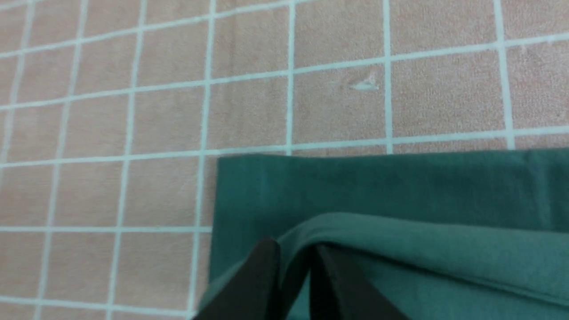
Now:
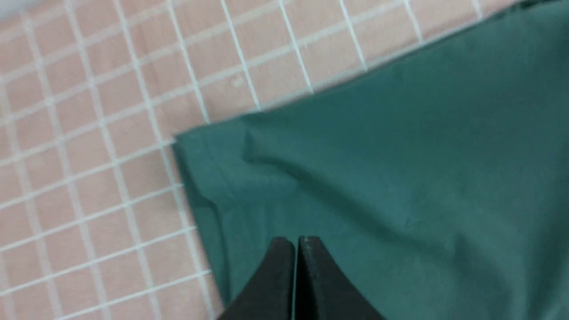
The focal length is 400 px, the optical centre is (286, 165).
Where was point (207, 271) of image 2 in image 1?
out of view
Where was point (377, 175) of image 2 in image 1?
out of view
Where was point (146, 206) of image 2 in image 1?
[150, 244]
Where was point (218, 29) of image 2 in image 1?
out of view
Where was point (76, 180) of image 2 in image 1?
[68, 164]
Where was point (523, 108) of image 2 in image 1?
out of view
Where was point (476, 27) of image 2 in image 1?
out of view
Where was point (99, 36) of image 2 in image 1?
out of view
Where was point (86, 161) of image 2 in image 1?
[90, 140]
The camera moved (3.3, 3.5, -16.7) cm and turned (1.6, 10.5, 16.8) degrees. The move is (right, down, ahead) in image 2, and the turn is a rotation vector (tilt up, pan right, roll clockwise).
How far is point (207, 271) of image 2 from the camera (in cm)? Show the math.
Match in image 1: out of view, so can't triangulate
Depth by eye: about 34.7 cm
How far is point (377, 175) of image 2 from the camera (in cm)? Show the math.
Match in image 1: out of view, so can't triangulate
Depth by eye: about 31.9 cm
